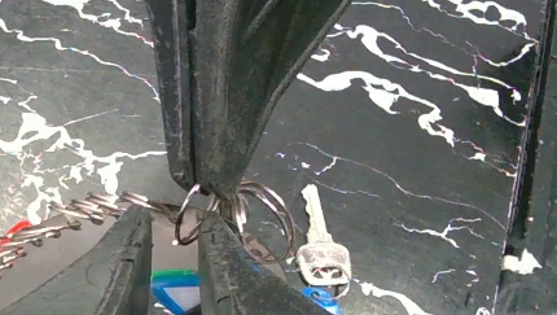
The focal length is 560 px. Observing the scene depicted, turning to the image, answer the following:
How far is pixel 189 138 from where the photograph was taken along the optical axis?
0.410 ft

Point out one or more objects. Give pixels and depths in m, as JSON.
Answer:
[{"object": "plain silver key", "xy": [321, 248], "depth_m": 0.272}]

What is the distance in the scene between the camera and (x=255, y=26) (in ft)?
0.41

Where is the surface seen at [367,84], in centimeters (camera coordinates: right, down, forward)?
(5.0, -4.2, 33.9)

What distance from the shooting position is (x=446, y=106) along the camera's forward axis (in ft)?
1.12

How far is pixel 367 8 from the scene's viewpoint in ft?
1.24

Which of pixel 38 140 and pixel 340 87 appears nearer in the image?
pixel 38 140

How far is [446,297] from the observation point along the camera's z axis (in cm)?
27.3

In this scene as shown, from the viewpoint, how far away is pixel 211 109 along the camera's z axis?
0.12m

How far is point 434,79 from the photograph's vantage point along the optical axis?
0.35 metres

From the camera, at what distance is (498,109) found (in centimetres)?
34.7

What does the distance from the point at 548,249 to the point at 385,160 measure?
3.50 inches

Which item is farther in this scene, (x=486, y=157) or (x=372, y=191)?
(x=486, y=157)

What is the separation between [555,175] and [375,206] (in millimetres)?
108

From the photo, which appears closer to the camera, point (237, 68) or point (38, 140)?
point (237, 68)

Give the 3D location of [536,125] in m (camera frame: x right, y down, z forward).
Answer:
(0.145, -0.019, 0.348)

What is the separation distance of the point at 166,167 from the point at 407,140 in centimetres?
13.3
